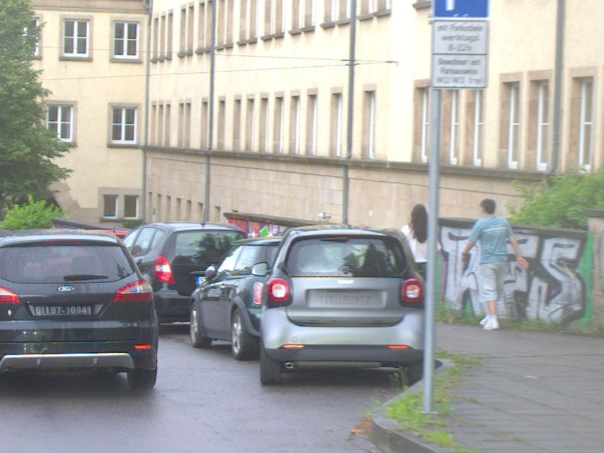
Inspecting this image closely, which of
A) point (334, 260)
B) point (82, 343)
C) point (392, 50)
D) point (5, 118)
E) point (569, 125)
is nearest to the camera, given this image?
point (82, 343)

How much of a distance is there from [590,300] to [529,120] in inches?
674

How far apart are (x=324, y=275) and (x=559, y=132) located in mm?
22918

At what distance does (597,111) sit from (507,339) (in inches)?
630

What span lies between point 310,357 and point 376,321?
71 cm

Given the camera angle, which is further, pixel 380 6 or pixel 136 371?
pixel 380 6

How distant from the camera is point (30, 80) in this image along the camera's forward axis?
6633cm

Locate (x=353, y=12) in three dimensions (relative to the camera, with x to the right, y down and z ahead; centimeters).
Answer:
(144, -597, 5769)

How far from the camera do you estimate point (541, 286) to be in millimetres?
27825

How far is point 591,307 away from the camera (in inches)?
1053

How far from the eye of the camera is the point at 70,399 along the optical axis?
17.3m

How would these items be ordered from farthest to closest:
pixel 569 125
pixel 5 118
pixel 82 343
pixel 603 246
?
pixel 5 118 > pixel 569 125 > pixel 603 246 > pixel 82 343

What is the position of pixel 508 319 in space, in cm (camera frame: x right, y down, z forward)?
(276, 124, 2746)

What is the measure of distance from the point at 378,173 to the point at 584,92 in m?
15.6

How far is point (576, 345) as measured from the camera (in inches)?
890

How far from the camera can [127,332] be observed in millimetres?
17492

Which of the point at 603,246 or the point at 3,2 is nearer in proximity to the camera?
the point at 603,246

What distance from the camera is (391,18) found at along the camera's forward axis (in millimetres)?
53854

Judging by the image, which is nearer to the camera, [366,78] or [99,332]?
[99,332]

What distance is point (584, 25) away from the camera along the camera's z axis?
39594mm

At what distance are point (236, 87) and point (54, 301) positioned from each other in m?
59.3

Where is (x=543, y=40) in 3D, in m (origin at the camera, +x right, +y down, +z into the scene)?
(4.92, -3.77, 42.02)

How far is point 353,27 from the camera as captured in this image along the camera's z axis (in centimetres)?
5823
